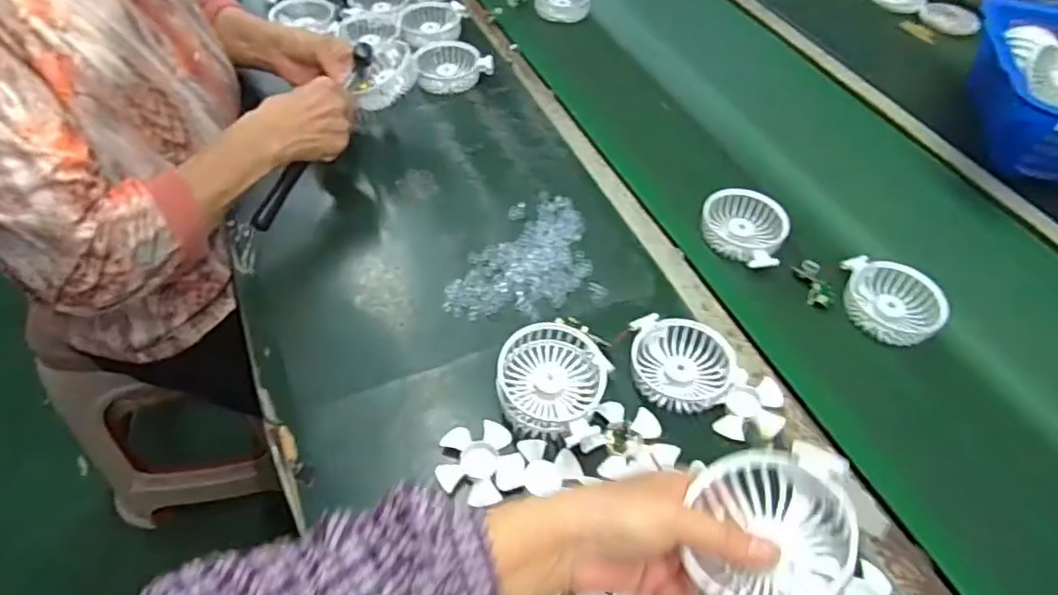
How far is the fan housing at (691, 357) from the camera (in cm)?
56.0
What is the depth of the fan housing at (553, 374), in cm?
53.6
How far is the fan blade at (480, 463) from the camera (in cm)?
51.4
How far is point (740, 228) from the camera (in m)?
0.66
